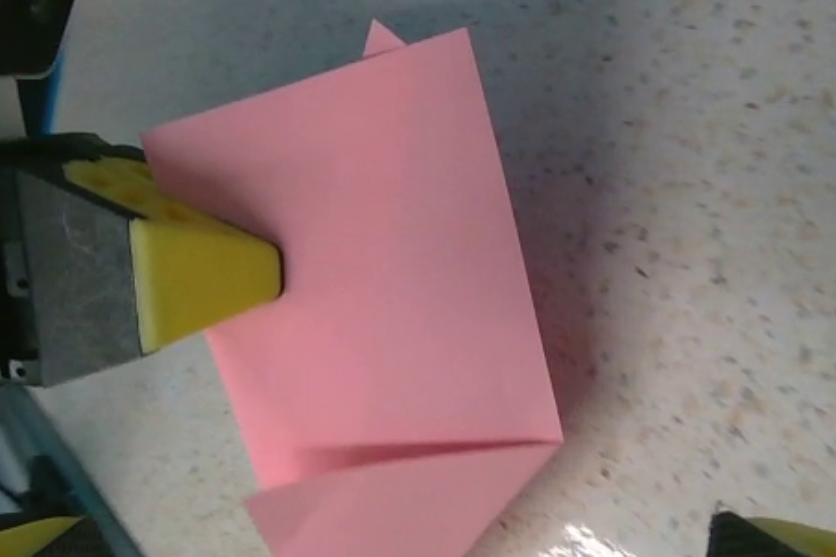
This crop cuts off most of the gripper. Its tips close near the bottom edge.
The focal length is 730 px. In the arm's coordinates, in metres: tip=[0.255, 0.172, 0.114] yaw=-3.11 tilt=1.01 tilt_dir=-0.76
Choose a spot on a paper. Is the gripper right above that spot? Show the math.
Paper: at (388, 388)
Spot straight below the gripper: (762, 492)
Gap right in the image ≈ -0.078 m
Gap up in the image ≈ 0.025 m
Image right, in the arm's axes = (cos(yaw), sin(yaw)) = (cos(-3.11), sin(-3.11)) = (-1.000, -0.032)
Image up, in the arm's axes = (-sin(yaw), cos(yaw)) = (0.032, -1.000)
Move = gap right × image right + gap up × image up = -0.078 × (-1.000, -0.032) + 0.025 × (0.032, -1.000) = (0.079, -0.023) m
Target = tip + move = (0.255, 0.172) + (0.079, -0.023) = (0.334, 0.149) m
Length of the move = √(0.079² + (-0.023)²) = 0.082 m
Lined up (within 0.02 m)? 0.082 ≥ 0.02, so no
